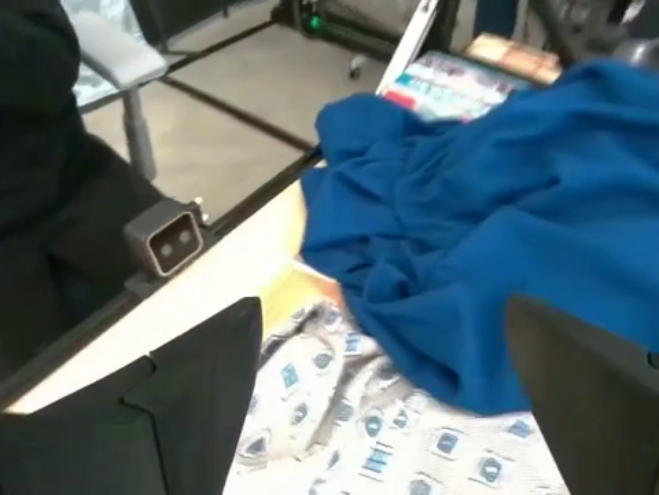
[request] When you look at this photo, can you tell me which of the two, the surface at column 187, row 52 or the surface at column 607, row 268, is positioned farther away from the camera that took it?
A: the surface at column 607, row 268 B: the surface at column 187, row 52
[reply] B
[request] Report the depth value at the surface at column 283, row 332.
A: 298 millimeters B: 517 millimeters
[reply] A
[request] Range to the surface at column 581, row 315?
A: 183 millimeters B: 262 millimeters
[reply] B
[request] depth check: the surface at column 404, row 376 beyond the surface at column 527, row 314?
A: Yes B: No
[reply] A
[request] How far from the surface at column 187, row 52 is the surface at column 527, row 314?
A: 2743 millimeters B: 5542 millimeters
[reply] A
[request] How distant is the surface at column 283, row 332 from the surface at column 404, row 376?
A: 43 millimeters B: 84 millimeters
[reply] B
